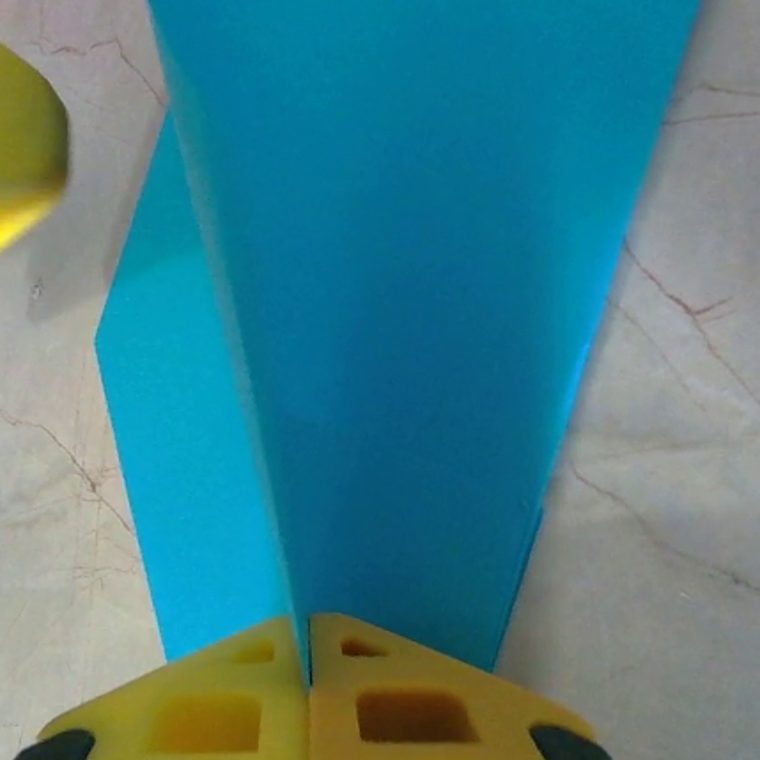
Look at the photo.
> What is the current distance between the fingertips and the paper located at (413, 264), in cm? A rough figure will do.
6cm
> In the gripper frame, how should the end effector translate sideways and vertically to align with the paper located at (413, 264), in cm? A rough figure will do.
1cm to the right; 5cm up
